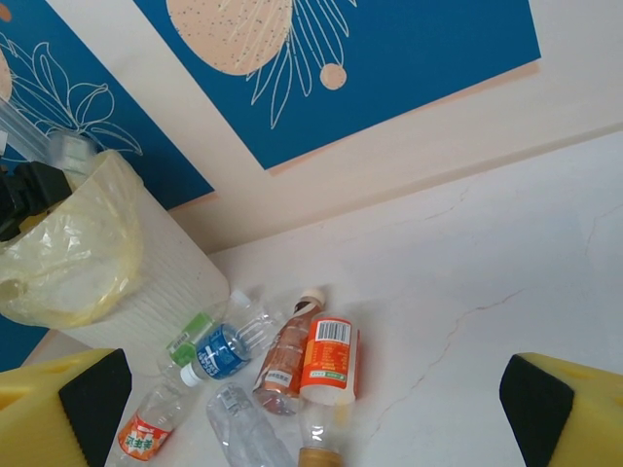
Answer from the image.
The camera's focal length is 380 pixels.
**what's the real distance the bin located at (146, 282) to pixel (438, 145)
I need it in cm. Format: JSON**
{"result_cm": 45.5}

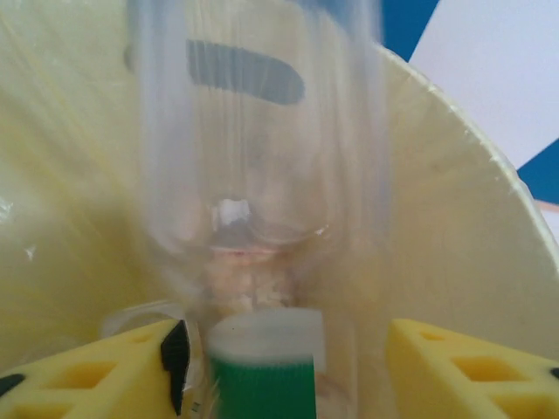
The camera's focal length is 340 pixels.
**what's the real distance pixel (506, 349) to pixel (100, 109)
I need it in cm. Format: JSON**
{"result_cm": 19.6}

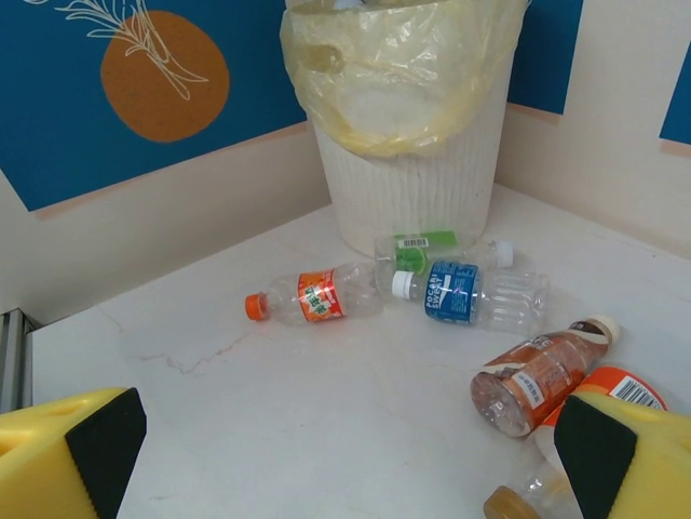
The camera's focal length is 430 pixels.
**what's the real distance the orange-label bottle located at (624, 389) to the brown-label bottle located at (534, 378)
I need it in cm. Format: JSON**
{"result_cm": 6.1}

